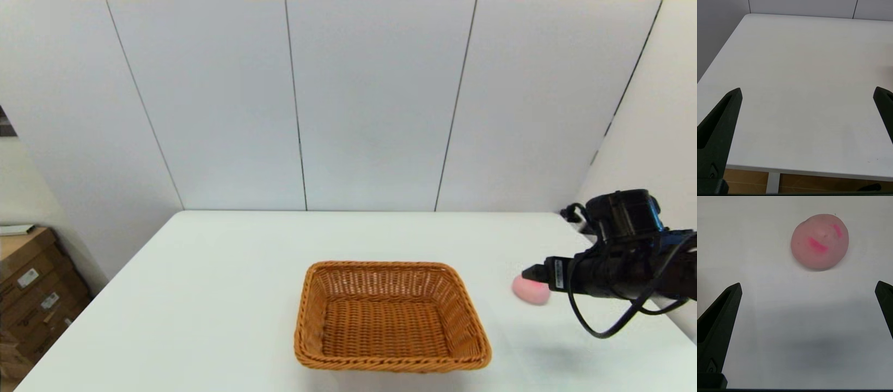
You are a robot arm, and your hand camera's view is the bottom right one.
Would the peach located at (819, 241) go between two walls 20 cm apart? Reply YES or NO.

YES

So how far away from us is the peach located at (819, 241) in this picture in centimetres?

Estimated at 18.9 cm.

